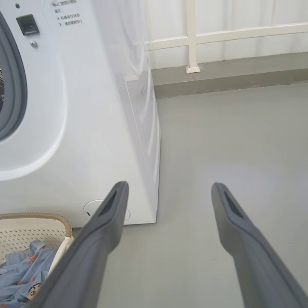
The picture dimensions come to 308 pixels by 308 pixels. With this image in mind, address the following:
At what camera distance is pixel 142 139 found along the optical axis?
0.417 m

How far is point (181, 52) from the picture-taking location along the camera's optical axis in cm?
102.3

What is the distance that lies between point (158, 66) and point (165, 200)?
29.90 inches

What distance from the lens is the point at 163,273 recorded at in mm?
450

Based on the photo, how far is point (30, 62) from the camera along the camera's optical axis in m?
0.292

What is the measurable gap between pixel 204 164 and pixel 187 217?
199mm

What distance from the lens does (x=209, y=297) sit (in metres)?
0.399

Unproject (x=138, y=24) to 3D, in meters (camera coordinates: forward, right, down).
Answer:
(0.457, -0.035, -0.284)

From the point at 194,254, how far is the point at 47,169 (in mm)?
358

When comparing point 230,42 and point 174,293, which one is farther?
point 230,42

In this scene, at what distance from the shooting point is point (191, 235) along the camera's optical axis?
502 mm

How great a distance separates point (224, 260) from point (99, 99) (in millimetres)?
411

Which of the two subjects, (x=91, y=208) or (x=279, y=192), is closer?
(x=91, y=208)

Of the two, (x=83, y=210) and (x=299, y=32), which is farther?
(x=299, y=32)

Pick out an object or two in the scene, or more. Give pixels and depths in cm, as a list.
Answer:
- basket (14, 215): 46.4 cm

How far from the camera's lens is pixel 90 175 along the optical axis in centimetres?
41.1

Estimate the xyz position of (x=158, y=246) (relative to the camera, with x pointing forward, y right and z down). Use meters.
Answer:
(0.497, 0.011, 0.219)

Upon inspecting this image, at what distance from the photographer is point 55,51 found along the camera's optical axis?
275 millimetres
